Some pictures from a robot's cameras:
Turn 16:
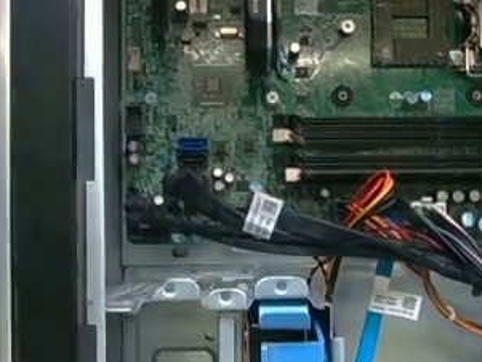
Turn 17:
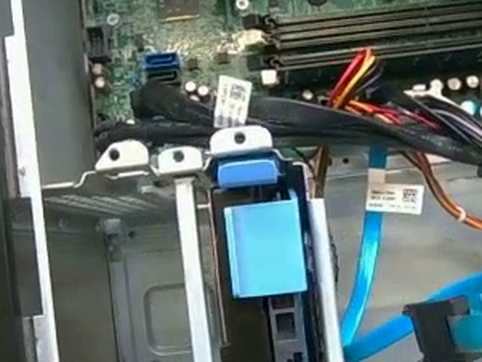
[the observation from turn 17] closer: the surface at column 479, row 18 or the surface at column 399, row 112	The surface at column 399, row 112.
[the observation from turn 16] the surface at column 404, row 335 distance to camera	35.8 cm.
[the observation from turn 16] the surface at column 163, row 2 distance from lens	35.0 cm.
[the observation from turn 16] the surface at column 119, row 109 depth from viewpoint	35.3 cm.
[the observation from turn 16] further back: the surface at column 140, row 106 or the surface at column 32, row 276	The surface at column 140, row 106.
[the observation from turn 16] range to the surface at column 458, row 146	34.2 cm.
